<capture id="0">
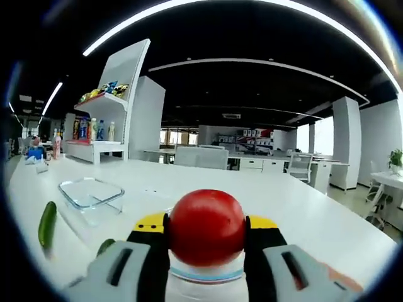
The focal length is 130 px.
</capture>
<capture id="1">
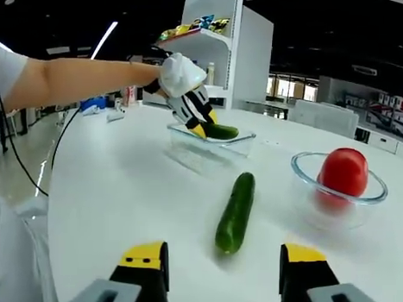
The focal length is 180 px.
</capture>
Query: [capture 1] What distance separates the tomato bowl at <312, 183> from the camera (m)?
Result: 0.19 m.
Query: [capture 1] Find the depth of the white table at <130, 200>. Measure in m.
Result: 0.25 m.
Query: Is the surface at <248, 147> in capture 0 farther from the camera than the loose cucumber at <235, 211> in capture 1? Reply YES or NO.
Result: YES.
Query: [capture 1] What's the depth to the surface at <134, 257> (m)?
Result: 0.08 m.
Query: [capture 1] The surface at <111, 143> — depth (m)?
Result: 0.49 m.
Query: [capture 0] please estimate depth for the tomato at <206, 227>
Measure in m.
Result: 0.07 m.
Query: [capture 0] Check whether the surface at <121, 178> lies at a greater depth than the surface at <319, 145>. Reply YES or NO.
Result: NO.
